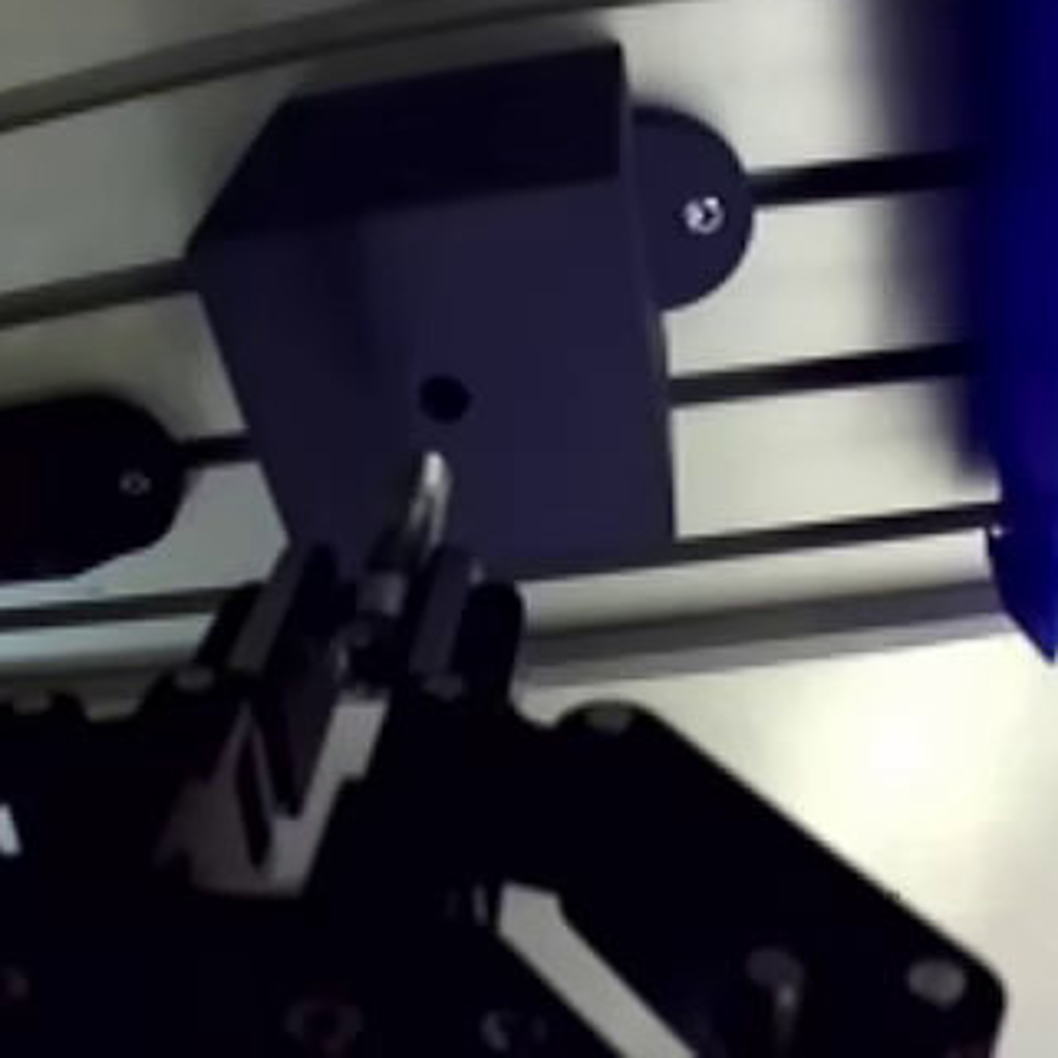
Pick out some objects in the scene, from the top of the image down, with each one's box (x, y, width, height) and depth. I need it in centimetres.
black box with hole: [188, 46, 560, 531]; 20.4 cm
black plastic part: [633, 109, 122, 201]; 25.9 cm

